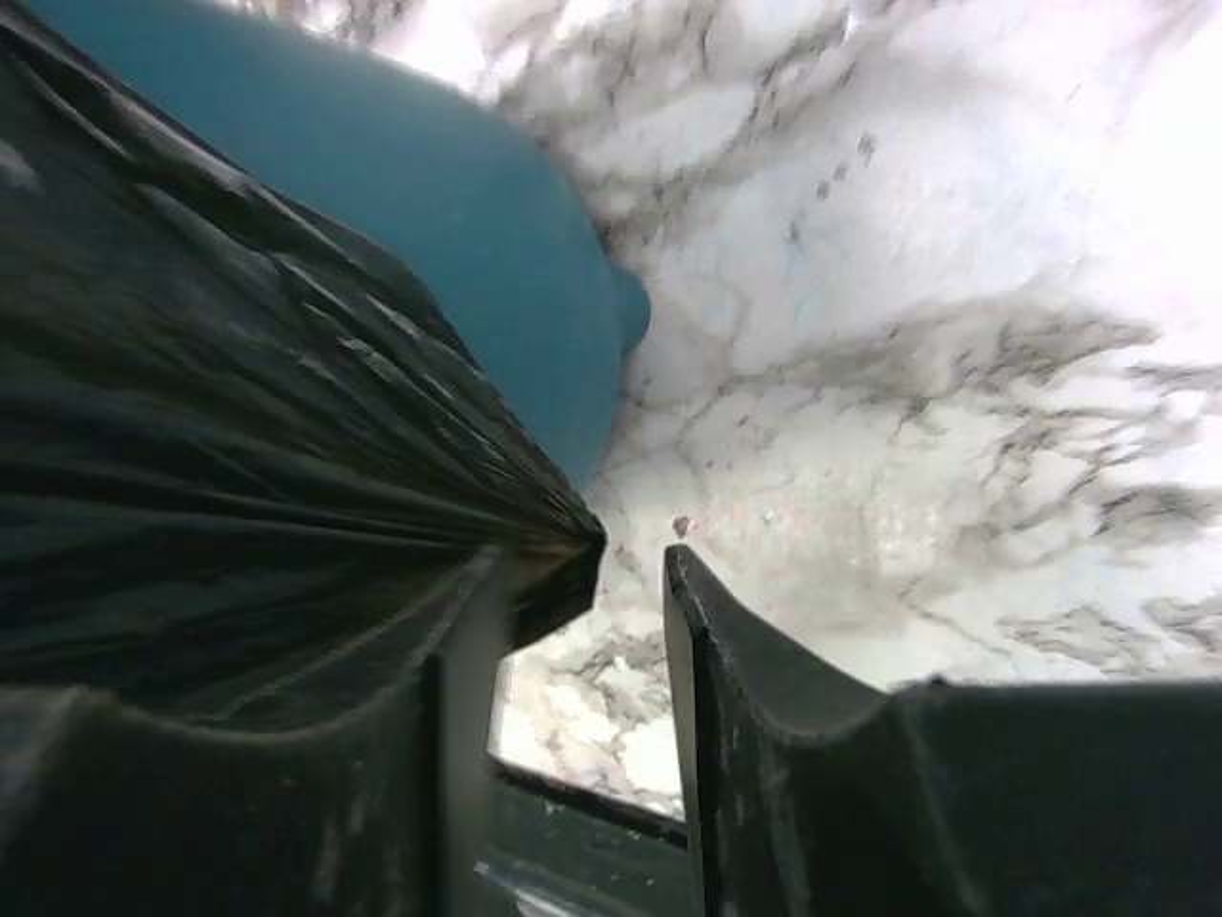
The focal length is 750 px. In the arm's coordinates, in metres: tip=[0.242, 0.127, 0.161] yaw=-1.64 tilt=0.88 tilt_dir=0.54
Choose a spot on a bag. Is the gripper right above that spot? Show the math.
Bag: at (193, 440)
Spot straight below the gripper: (837, 455)
Gap right in the image: about -0.055 m
Gap up in the image: about 0.027 m
Image right, in the arm's axes = (cos(yaw), sin(yaw)) = (cos(-1.64), sin(-1.64)) = (-0.069, -0.998)
Image up, in the arm's axes = (-sin(yaw), cos(yaw)) = (0.998, -0.069)
Move = gap right * image right + gap up * image up = -0.055 * (-0.069, -0.998) + 0.027 * (0.998, -0.069) = (0.031, 0.053) m
Target = tip + move = (0.242, 0.127) + (0.031, 0.053) = (0.273, 0.180) m
Length of the move = sqrt(0.031^2 + 0.053^2) = 0.061 m
Lined up (within 0.02 m)? 0.061 >= 0.02, so no
